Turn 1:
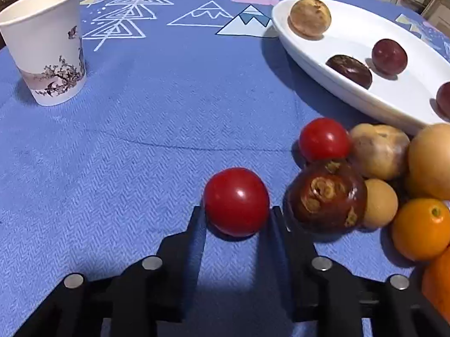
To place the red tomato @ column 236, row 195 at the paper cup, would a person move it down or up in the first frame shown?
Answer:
Up
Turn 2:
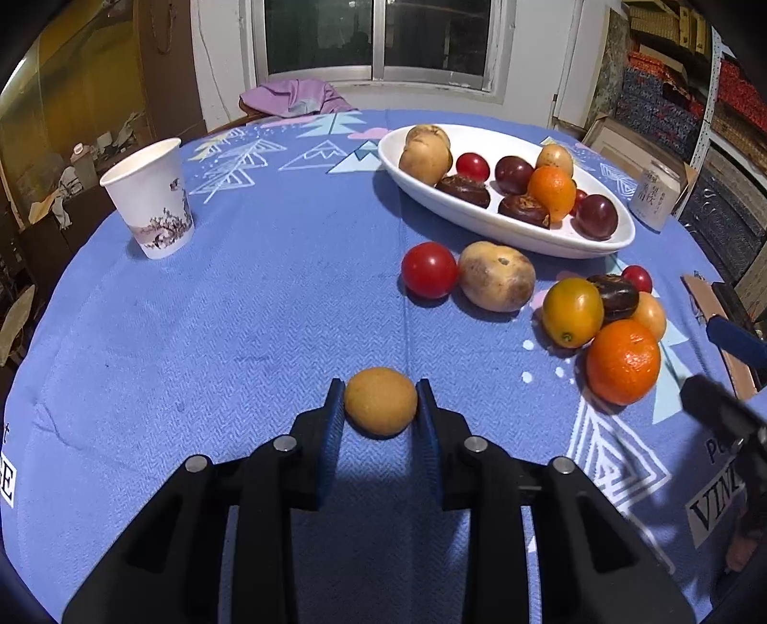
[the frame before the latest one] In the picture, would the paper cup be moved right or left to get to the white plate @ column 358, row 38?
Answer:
Right
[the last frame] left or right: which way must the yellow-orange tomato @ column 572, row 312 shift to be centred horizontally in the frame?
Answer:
Left
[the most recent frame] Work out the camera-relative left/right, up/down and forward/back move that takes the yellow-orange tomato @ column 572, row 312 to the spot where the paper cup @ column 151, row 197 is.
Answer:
Left 26.0 cm; up 8.3 cm; forward 2.7 cm
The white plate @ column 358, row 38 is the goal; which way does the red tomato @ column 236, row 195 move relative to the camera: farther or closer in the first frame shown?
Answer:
Farther
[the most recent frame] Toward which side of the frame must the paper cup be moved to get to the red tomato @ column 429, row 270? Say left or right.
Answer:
Right
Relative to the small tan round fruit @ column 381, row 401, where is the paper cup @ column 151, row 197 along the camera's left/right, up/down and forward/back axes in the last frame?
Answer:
Left 16.4 cm; up 11.6 cm; forward 4.6 cm
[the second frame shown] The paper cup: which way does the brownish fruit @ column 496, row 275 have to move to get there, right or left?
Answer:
Left
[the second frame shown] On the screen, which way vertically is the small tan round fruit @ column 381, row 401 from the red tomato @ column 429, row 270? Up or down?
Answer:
Down
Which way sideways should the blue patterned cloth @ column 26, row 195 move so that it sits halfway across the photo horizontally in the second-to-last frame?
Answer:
Right
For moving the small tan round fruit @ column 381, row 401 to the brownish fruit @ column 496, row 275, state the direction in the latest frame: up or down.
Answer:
Up
